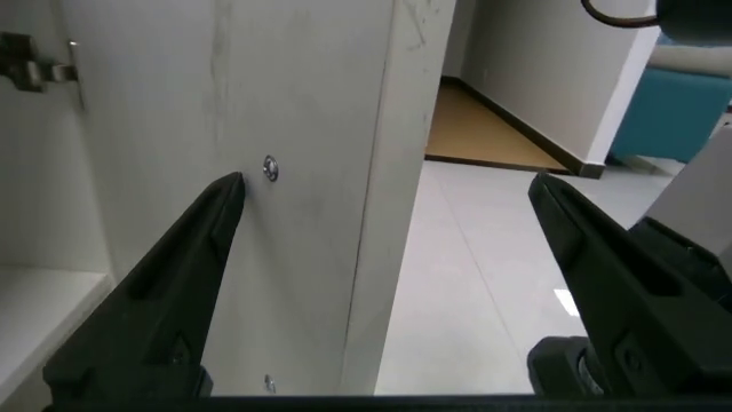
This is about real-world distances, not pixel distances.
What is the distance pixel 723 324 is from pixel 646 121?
2.453 metres

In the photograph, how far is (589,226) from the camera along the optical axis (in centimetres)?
9.9

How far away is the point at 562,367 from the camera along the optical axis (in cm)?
32.0

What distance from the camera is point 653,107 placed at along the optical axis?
196.0 cm

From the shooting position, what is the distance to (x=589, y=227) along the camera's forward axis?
0.323 ft

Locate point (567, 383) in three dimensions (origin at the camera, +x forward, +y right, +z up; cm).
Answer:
(31.1, 17.3, -14.3)

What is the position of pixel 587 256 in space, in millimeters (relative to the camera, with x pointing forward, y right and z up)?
(95, 58, -11)

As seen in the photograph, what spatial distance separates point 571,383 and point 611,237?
10.98 inches

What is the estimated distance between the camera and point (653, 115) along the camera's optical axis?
6.466ft

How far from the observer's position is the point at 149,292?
8.3 centimetres

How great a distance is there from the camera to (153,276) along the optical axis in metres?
0.085

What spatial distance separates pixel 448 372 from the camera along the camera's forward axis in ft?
2.549

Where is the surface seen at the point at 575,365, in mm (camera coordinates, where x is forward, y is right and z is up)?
(315, 182, -130)

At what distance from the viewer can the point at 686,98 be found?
1.924 m
